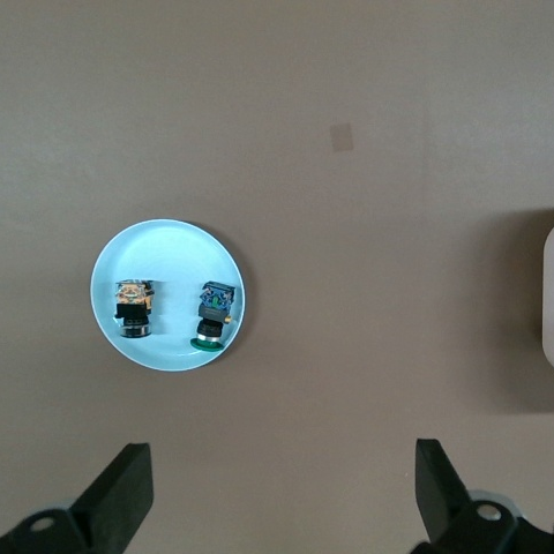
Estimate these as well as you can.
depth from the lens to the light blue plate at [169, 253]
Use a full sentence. The light blue plate at [169, 253] lies at roughly 537 millimeters from the camera.
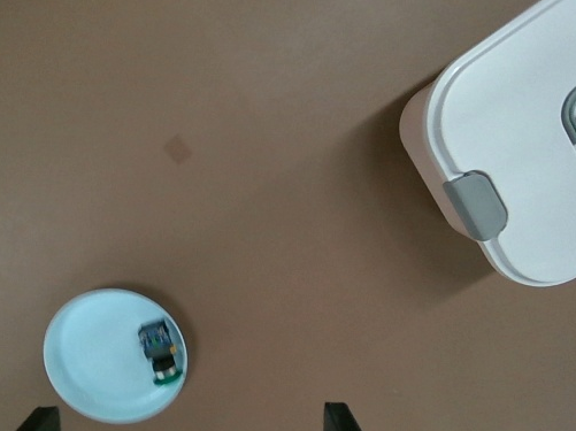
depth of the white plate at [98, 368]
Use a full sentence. The white plate at [98, 368] lies at roughly 596 millimeters from the camera.
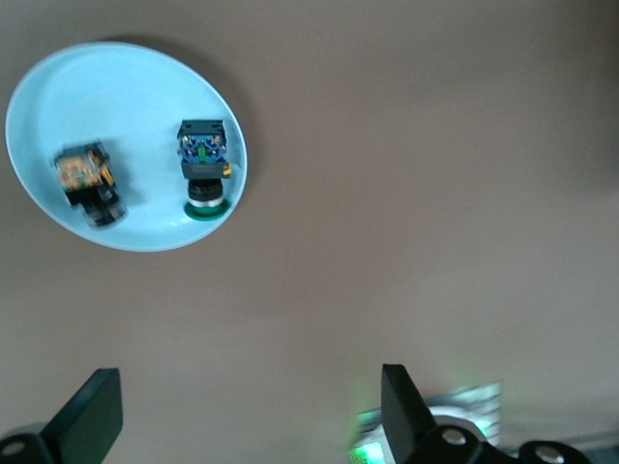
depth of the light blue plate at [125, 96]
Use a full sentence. The light blue plate at [125, 96] lies at roughly 338 millimeters from the camera.
